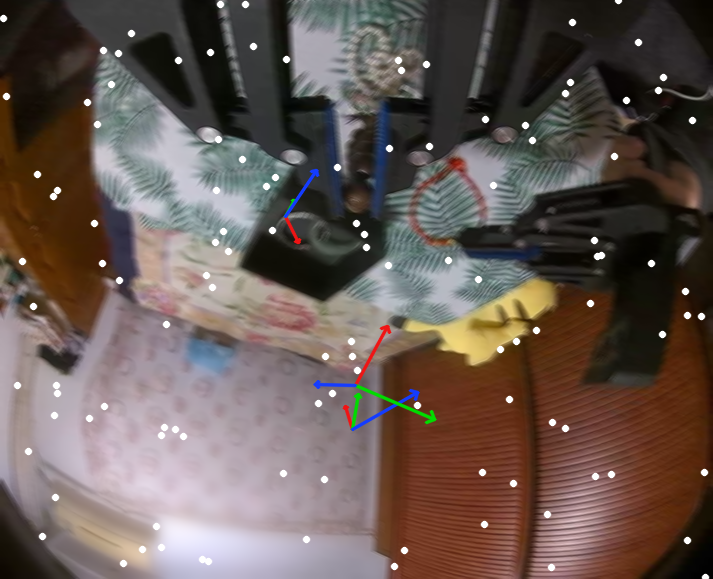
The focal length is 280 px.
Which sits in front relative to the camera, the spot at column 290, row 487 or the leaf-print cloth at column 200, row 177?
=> The nearer one is the leaf-print cloth at column 200, row 177.
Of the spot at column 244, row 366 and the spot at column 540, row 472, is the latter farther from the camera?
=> no
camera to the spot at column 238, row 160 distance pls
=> About 10.0 in.
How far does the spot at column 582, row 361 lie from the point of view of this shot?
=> Roughly 26.4 in from the viewpoint.
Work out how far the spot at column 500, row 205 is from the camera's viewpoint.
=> Approximately 11.7 in.
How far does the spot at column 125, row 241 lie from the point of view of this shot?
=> Around 30.4 in.
